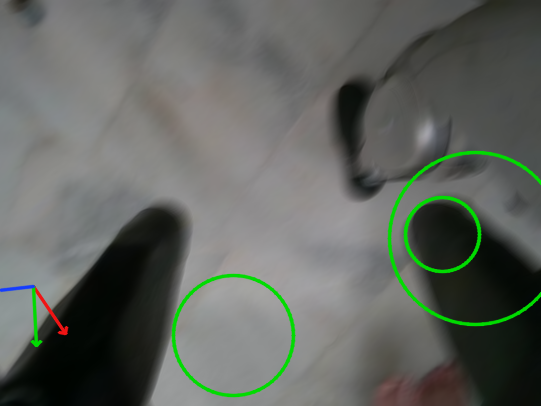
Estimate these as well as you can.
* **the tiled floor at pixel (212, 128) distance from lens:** 0.596 m
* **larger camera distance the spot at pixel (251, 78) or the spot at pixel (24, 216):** the spot at pixel (24, 216)
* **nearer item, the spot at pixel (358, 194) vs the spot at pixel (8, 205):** the spot at pixel (358, 194)
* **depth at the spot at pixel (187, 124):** 0.599 m
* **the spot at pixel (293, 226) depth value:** 0.622 m
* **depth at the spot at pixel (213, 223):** 0.635 m
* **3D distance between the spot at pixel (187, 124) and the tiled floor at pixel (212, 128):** 0.046 m
